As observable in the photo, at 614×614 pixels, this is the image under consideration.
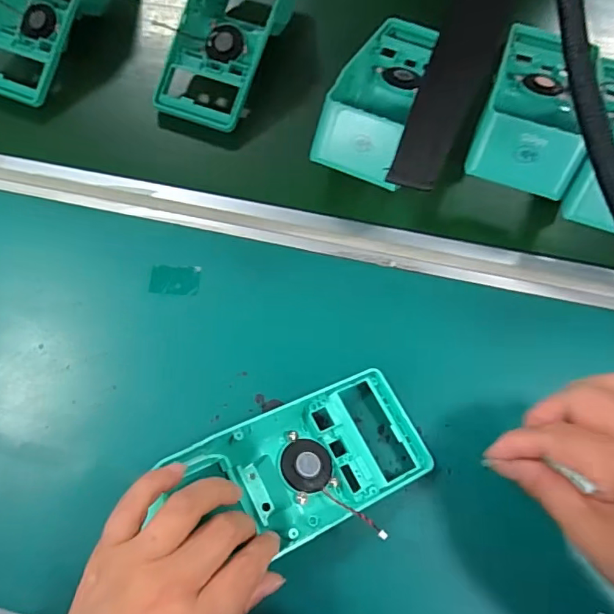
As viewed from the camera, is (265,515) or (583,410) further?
(265,515)

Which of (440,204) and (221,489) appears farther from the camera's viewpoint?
(440,204)

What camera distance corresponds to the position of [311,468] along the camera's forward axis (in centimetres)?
30.6

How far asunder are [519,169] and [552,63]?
130 millimetres

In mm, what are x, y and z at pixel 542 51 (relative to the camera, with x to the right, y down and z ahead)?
(203, -219, 474)

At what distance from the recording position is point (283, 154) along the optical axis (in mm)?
444

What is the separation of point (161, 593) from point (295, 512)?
109 mm

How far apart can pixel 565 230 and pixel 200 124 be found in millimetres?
324

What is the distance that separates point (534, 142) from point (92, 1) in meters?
0.418

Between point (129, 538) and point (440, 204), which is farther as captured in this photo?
point (440, 204)

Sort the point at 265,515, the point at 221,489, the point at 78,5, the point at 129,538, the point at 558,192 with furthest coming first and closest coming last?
the point at 78,5 > the point at 558,192 > the point at 265,515 > the point at 221,489 > the point at 129,538

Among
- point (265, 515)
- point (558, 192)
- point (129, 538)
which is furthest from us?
point (558, 192)

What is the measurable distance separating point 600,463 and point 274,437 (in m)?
0.183

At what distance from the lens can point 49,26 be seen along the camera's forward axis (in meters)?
0.476

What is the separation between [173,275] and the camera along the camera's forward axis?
38.3 cm

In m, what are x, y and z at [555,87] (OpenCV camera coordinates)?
(0.207, -0.181, 0.454)

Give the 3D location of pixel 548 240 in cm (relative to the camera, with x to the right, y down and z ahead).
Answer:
(19.5, -5.0, 42.3)

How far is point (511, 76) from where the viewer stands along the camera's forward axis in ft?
1.515

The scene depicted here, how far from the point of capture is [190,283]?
382 mm

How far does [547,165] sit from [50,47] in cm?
43.9

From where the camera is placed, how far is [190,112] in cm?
45.1

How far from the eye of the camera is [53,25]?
1.566 feet

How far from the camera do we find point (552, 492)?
0.856 ft
